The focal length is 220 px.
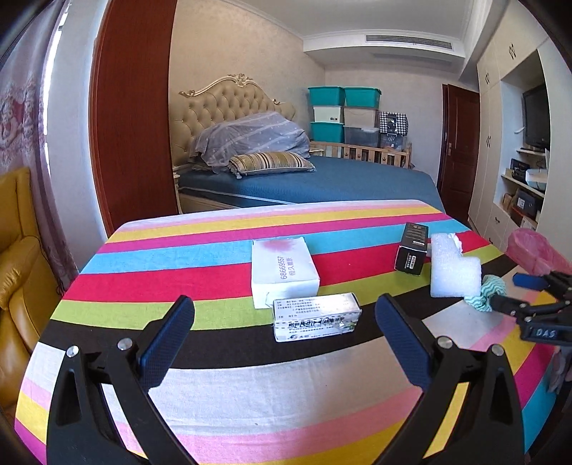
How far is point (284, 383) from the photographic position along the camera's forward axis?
0.145 metres

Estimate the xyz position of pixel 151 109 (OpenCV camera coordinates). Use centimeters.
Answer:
(-41.9, -39.0, 50.8)

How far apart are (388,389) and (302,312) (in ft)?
0.330

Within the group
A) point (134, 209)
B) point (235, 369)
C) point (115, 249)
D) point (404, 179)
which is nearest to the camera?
point (235, 369)

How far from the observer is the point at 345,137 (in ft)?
10.510

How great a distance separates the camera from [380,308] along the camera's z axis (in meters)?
0.100

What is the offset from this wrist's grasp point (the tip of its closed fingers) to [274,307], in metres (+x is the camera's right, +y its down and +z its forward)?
(-0.010, 0.026, 0.048)

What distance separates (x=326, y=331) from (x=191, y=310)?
0.404 feet

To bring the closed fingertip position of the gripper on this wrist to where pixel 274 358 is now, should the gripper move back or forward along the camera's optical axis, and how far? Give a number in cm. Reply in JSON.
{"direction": "forward", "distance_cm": 3.6}

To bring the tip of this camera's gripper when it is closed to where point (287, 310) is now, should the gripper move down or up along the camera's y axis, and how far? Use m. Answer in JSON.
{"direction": "down", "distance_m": 0.028}

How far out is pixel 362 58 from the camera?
2.866 m

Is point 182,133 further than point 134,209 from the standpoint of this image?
Yes

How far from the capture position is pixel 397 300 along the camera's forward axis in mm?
223

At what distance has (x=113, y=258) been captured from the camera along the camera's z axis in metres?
0.296

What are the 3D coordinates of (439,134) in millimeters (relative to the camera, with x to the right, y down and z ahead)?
(2752, -1805, 2926)

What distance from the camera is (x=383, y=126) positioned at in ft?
9.199

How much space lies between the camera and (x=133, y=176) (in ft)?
1.761

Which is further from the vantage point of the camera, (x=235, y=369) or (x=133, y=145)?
(x=133, y=145)

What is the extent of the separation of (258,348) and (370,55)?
14.298 ft

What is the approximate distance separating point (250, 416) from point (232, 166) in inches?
59.35

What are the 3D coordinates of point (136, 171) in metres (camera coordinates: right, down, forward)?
(-0.458, -0.195, 0.543)

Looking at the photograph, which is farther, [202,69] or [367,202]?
[202,69]

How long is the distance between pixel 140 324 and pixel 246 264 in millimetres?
160

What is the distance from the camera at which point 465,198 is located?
2.869 meters

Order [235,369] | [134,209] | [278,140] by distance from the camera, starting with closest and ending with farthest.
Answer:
1. [235,369]
2. [134,209]
3. [278,140]

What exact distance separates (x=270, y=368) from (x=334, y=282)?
13.4cm

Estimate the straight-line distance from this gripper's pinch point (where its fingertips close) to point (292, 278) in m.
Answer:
0.083
